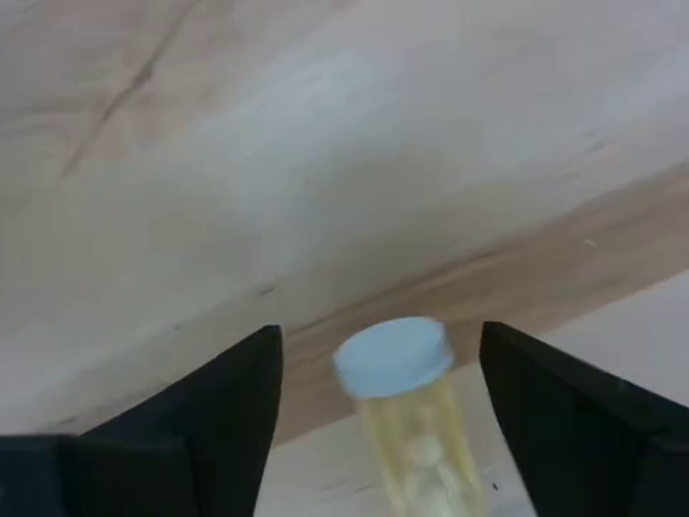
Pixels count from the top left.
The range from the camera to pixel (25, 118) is 11.8 cm.
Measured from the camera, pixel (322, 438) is 13.3 cm away.
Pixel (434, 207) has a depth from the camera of 12.0 cm.
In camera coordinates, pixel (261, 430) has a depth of 8.8 cm.
